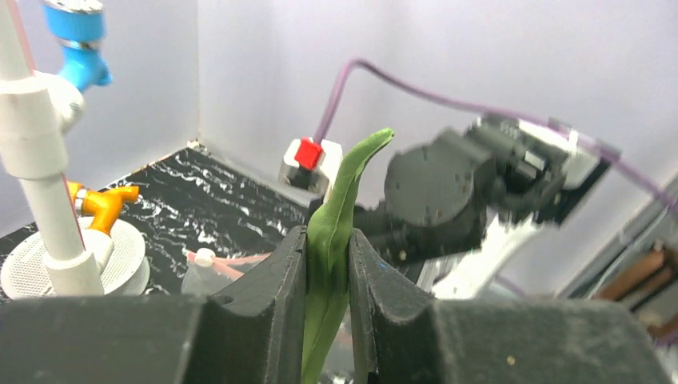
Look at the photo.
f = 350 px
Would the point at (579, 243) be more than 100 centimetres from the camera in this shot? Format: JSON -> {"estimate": false}
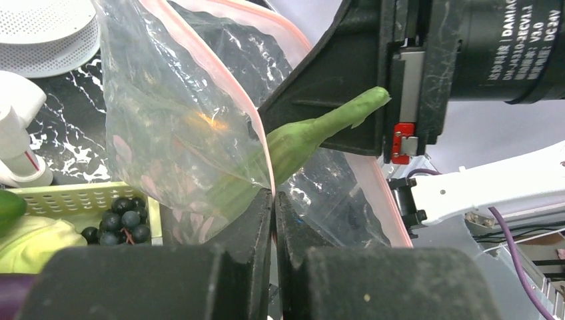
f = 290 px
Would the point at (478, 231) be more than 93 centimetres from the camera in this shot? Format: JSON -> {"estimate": false}
